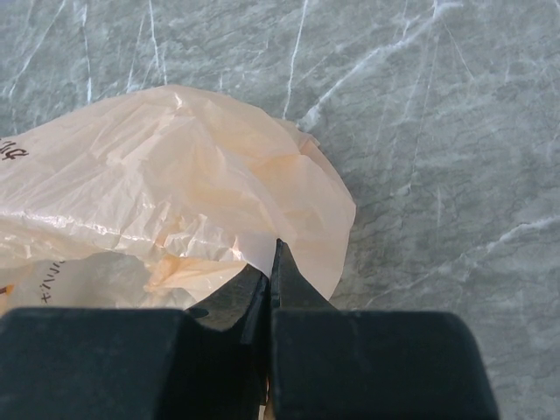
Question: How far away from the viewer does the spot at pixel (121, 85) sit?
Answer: 15.4 inches

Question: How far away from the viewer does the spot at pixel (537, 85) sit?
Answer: 9.9 inches

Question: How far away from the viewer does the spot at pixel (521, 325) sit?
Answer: 9.0 inches

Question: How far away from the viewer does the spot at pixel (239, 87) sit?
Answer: 13.3 inches

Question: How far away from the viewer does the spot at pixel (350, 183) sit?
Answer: 11.2 inches

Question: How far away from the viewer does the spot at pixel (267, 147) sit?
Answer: 8.4 inches

